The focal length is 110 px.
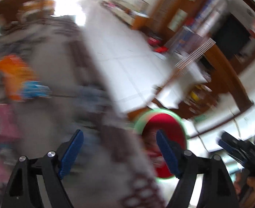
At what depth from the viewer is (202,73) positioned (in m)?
2.425

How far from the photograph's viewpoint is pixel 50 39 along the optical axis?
0.260m

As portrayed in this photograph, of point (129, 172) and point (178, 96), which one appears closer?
point (129, 172)

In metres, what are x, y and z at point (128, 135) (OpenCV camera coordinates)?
(0.002, 0.063, 0.221)

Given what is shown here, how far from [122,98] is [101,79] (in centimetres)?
91.3

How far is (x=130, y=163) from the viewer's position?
0.196 meters

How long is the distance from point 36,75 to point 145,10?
2714mm

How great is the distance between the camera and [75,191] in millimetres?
136

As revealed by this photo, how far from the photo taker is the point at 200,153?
4.069 ft

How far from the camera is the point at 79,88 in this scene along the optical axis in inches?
8.93

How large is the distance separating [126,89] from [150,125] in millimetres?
830

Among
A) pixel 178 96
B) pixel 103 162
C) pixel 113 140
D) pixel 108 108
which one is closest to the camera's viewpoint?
pixel 103 162

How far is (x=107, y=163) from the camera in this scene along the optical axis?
7.19 inches

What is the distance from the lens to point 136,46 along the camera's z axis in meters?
1.737

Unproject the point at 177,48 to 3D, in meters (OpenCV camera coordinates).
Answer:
(1.057, -1.141, 1.977)

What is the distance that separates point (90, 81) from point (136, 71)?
1275 mm

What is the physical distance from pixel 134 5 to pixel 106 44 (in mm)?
1708

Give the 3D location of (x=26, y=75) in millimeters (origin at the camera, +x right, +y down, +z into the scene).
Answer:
(-190, -52, 144)

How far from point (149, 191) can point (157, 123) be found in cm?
29.2

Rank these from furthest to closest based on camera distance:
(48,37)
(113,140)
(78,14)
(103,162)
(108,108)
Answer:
(78,14)
(48,37)
(108,108)
(113,140)
(103,162)

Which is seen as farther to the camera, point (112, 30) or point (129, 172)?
point (112, 30)

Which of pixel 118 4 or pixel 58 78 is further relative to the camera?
pixel 118 4

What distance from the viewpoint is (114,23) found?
1964 mm
